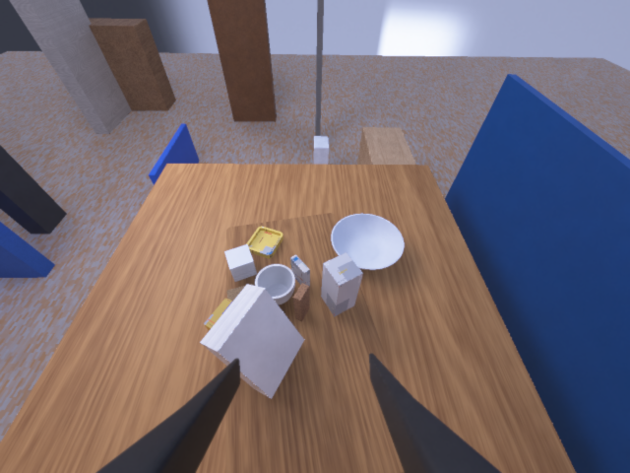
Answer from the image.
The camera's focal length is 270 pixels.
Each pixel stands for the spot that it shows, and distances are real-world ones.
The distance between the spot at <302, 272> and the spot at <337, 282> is 10 cm.
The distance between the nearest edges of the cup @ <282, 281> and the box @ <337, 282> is 5 cm.
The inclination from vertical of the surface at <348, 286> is 1°.
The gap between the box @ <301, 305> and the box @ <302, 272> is 3 cm.
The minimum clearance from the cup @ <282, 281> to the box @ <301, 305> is 2 cm.
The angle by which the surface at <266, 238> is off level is 0°.
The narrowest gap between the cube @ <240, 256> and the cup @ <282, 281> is 3 cm.
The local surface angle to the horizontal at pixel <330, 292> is 90°.
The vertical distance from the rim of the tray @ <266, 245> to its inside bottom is 1 cm.
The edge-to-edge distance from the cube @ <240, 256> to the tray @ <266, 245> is 1 cm.
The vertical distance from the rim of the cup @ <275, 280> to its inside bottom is 5 cm.
